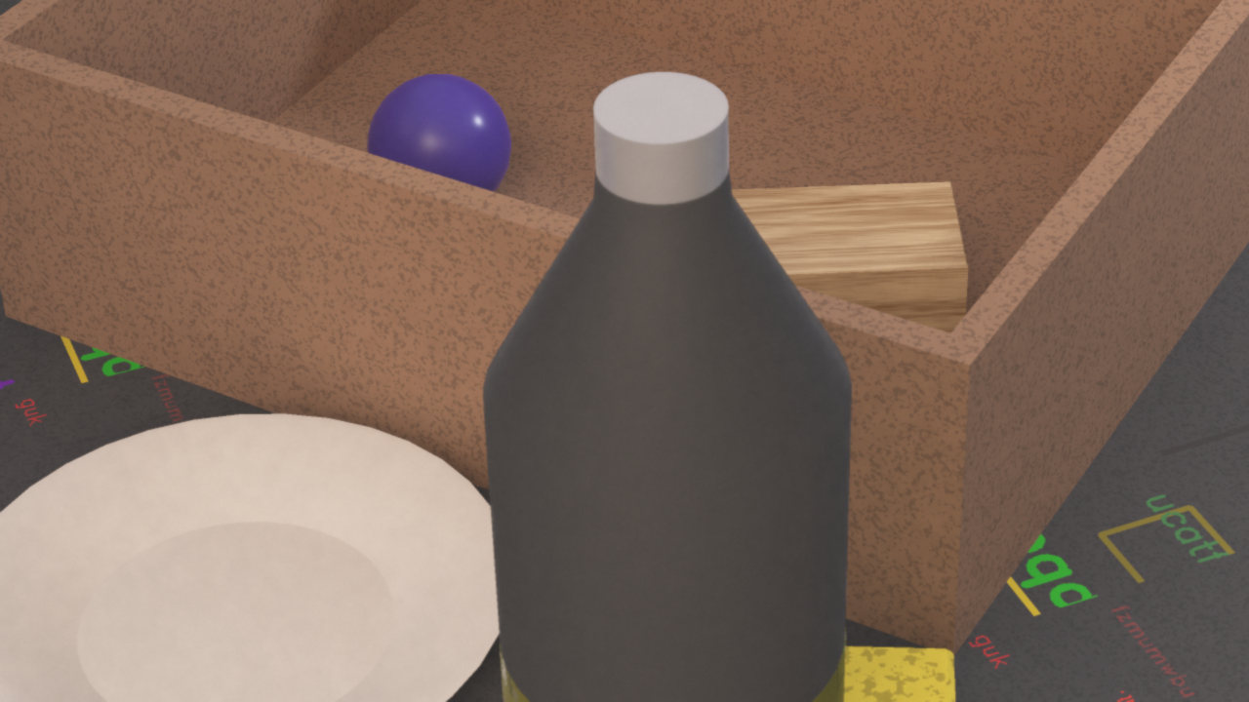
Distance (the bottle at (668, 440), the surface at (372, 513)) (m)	0.37
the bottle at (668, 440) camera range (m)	0.66
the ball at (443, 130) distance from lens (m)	1.13
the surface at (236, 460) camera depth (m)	1.03
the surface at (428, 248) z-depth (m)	0.98
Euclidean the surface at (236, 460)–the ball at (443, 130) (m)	0.17
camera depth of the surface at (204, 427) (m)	1.04
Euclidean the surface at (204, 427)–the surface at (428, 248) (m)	0.12
